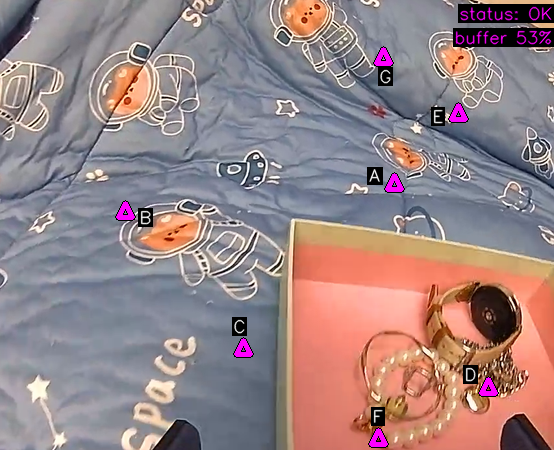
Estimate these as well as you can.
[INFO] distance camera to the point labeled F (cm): 17.3
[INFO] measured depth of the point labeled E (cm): 43.0
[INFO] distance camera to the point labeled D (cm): 20.4
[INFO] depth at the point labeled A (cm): 38.6
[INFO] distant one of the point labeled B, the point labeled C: point labeled B
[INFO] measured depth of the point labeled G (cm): 41.5
